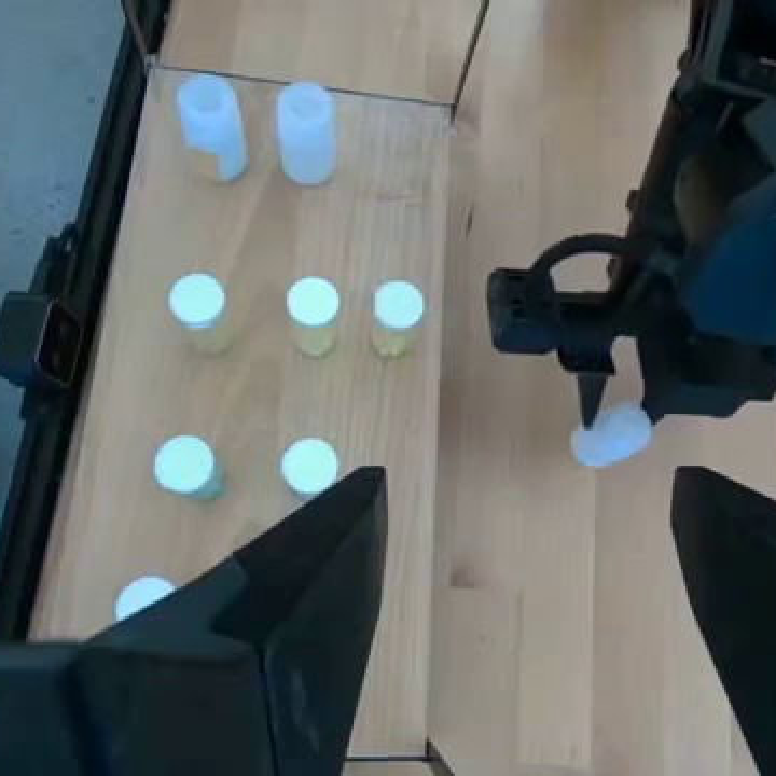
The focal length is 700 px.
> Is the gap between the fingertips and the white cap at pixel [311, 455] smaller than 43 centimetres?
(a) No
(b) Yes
(b) Yes
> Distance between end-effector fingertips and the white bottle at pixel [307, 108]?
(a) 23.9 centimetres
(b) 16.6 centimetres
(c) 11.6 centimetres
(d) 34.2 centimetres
(d) 34.2 centimetres
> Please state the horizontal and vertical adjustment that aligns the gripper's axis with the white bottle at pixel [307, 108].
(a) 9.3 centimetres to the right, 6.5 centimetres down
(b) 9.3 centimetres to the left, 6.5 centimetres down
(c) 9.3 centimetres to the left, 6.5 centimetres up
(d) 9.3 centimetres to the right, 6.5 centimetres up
(c) 9.3 centimetres to the left, 6.5 centimetres up
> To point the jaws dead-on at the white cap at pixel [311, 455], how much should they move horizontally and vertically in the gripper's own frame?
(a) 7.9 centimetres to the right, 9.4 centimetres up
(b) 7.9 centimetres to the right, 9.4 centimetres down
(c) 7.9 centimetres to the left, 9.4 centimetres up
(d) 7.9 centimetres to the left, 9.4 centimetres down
(d) 7.9 centimetres to the left, 9.4 centimetres down
